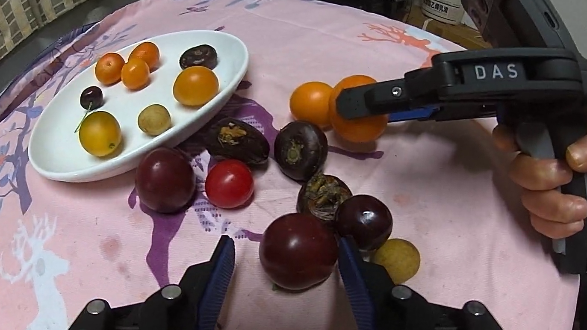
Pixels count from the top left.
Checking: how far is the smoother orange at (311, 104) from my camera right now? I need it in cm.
Roughly 18.7 cm from the viewpoint.
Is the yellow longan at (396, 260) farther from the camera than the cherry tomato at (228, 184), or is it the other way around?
The more distant is the cherry tomato.
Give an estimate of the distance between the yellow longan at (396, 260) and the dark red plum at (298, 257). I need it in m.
It comes to 0.051 m.
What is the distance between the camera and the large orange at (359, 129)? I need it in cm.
That's 16.0 cm.
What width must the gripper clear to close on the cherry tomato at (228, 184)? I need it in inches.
Roughly 1.2 in.
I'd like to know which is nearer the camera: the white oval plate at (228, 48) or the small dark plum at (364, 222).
The small dark plum is closer to the camera.
